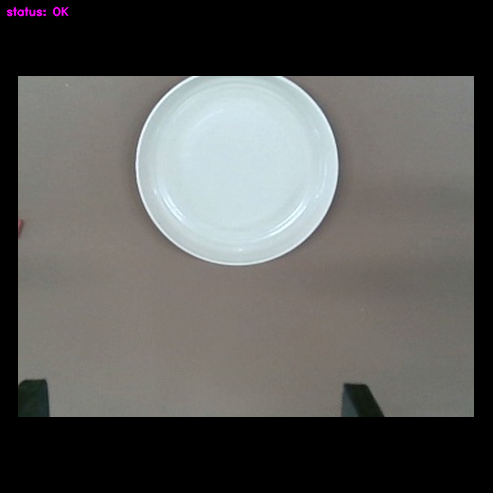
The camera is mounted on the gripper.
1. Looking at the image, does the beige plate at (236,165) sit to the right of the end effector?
yes
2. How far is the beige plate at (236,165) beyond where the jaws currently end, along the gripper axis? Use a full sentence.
To be level with the beige plate at (236,165), the gripper must still advance 356 millimetres.
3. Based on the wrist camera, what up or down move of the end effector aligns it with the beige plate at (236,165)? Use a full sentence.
In the eye-in-hand camera, the up/down gap between the gripper's aim and the beige plate at (236,165) is 68 millimetres up.
